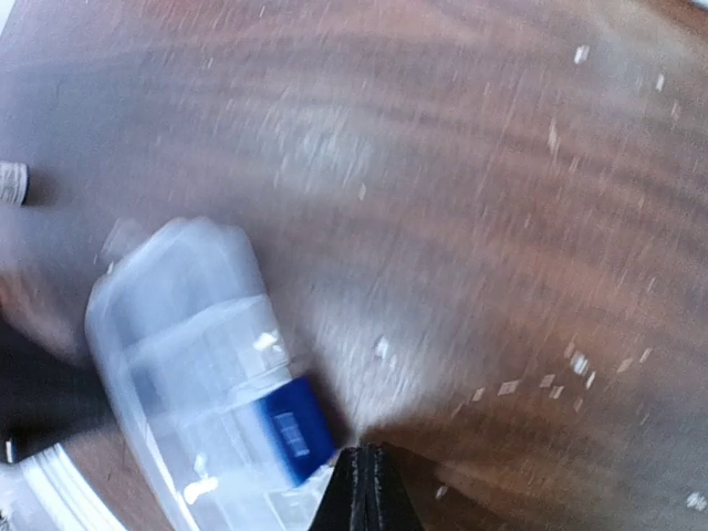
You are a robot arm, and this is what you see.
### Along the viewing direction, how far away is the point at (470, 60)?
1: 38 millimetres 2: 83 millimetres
2: 83 millimetres

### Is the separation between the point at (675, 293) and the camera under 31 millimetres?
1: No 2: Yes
1: No

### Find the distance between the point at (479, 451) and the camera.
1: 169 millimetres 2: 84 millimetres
2: 84 millimetres

